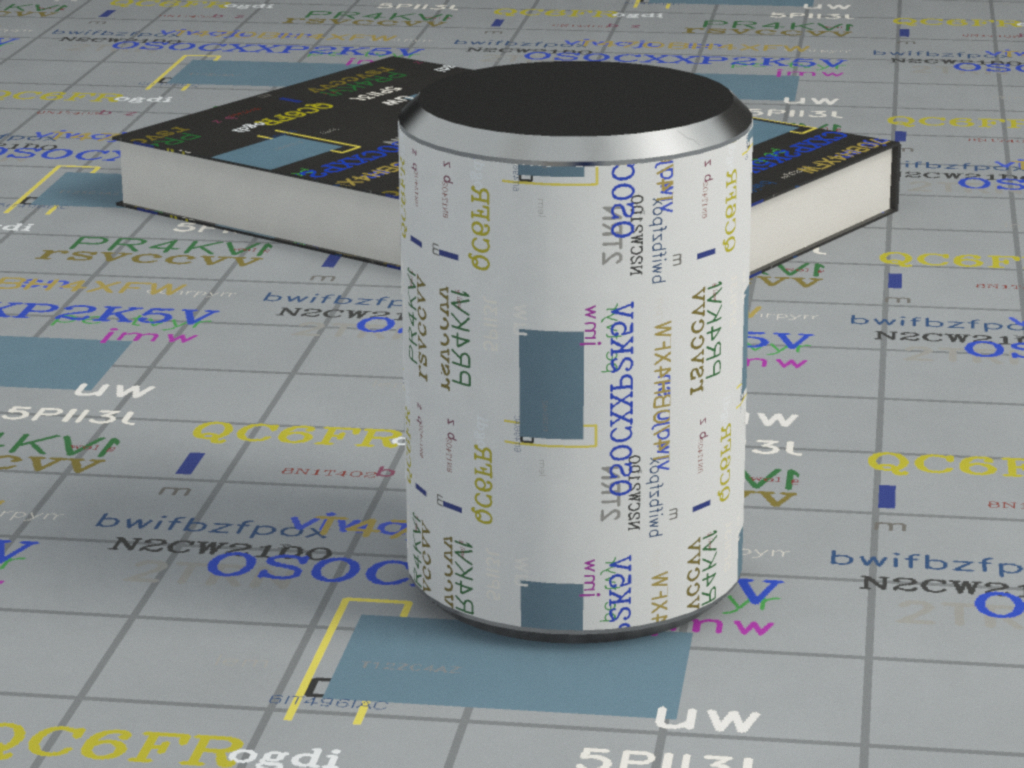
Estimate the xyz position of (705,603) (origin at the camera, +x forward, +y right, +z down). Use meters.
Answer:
(0.575, 0.041, 0.047)

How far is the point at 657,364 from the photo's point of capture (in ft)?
1.796

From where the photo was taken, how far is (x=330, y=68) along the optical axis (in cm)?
106.8

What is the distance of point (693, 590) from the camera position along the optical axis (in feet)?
1.872

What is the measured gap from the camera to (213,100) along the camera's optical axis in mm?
1020

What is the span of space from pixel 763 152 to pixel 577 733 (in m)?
0.359

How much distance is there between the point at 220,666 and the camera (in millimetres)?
560

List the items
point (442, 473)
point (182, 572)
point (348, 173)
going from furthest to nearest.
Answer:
point (348, 173) > point (182, 572) > point (442, 473)

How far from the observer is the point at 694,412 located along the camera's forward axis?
0.556 meters

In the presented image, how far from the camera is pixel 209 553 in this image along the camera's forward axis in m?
0.615

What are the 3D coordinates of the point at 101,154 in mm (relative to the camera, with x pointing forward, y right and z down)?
(947, -144, -81)

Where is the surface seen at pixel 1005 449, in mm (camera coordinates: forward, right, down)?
(673, 123, 16)

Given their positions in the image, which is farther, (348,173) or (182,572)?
(348,173)

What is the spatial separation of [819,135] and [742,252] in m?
0.322

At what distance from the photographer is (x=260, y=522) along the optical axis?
0.632 metres

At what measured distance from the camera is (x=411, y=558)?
588 millimetres

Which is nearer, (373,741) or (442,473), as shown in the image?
(373,741)

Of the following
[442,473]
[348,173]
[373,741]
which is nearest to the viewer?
[373,741]

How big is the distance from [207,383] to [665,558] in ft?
0.655

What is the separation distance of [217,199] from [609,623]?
0.334 meters

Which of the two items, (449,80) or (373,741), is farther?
(449,80)

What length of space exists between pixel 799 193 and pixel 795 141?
0.047 metres

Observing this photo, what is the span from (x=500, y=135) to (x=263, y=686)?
0.122 meters
